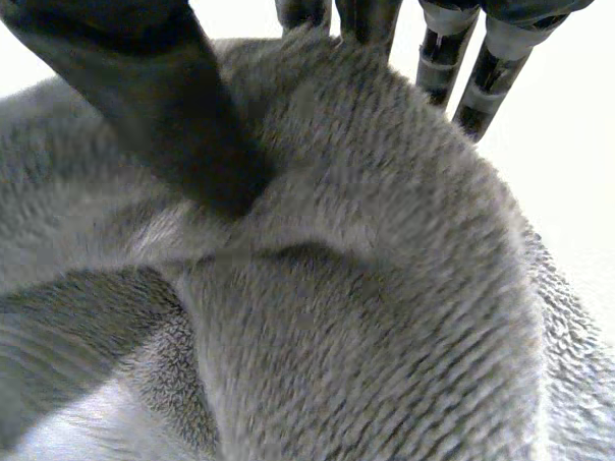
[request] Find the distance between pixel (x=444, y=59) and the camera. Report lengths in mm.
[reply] 169 mm
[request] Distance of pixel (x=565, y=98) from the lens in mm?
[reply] 592 mm
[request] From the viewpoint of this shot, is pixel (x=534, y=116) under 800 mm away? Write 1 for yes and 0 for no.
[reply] 1
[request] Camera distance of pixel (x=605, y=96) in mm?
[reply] 557 mm
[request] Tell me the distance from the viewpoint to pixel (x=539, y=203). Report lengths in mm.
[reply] 610 mm
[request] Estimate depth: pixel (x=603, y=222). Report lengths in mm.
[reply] 553 mm
